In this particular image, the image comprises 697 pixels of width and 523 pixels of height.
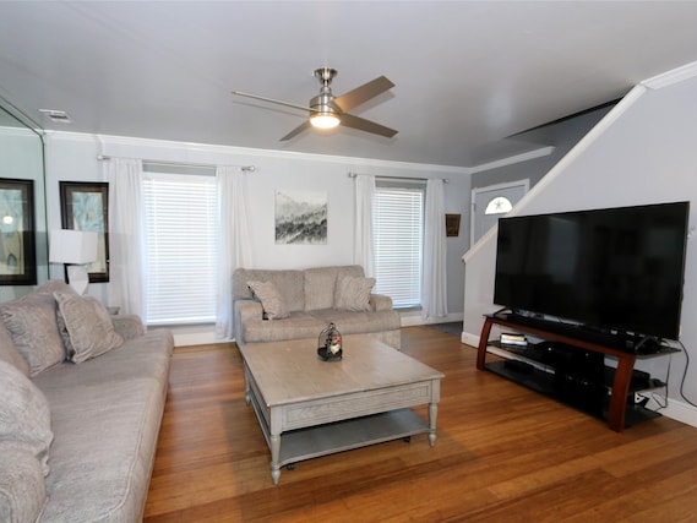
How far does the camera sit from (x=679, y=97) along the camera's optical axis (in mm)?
2698

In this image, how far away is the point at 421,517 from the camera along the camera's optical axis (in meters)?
1.72

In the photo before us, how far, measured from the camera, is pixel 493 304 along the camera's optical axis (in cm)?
418

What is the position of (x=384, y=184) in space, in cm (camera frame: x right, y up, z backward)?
(51, 111, -528)

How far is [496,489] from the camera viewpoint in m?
1.94

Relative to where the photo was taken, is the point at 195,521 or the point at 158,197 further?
the point at 158,197

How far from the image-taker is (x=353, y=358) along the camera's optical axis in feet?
8.37

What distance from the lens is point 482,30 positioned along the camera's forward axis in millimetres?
2039

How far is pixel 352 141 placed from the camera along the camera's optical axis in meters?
4.17

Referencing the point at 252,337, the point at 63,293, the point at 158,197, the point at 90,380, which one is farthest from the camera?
the point at 158,197

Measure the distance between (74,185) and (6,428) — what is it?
11.6ft

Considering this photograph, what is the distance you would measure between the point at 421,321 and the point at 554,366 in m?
2.61

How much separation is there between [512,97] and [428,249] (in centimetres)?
274

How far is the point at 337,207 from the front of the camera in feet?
16.4

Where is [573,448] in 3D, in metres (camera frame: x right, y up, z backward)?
(1.40, -1.17, -2.34)

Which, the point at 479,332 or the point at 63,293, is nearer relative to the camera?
the point at 63,293

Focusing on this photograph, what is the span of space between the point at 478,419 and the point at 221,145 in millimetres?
3870

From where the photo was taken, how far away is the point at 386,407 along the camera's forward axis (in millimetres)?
2143

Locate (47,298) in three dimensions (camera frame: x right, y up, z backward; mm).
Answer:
(-2034, -248, -2356)

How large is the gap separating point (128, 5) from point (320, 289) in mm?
3274

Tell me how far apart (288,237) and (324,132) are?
4.85 ft

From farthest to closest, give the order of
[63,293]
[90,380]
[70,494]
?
[63,293]
[90,380]
[70,494]

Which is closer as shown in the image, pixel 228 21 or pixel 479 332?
pixel 228 21
